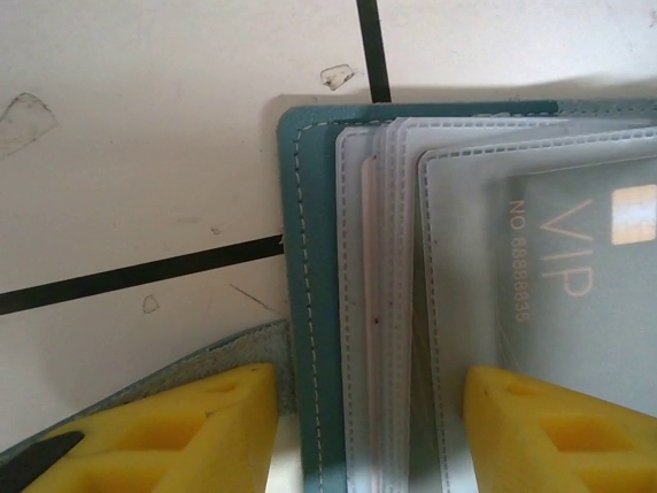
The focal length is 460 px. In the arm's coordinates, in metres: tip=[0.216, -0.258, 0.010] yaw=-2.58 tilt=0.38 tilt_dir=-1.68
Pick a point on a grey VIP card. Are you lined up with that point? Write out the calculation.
Grey VIP card: pixel (598, 240)
Spot straight below the gripper: (372, 385)
Error right in the image ≈ 0.049 m
Error up in the image ≈ 0.029 m
Image right, in the arm's axes = (cos(yaw), sin(yaw)) = (cos(-2.58), sin(-2.58)) = (-0.846, -0.533)
Image up, in the arm's axes = (-sin(yaw), cos(yaw)) = (0.533, -0.846)
Move = error right * image right + error up * image up = 0.049 * (-0.846, -0.533) + 0.029 * (0.533, -0.846) = (-0.026, -0.051) m
Target = tip + move = (0.216, -0.258) + (-0.026, -0.051) = (0.190, -0.309) m
Length of the move = sqrt((-0.026)^2 + (-0.051)^2) = 0.057 m
Lined up (within 0.02 m)? 0.057 >= 0.02, so no
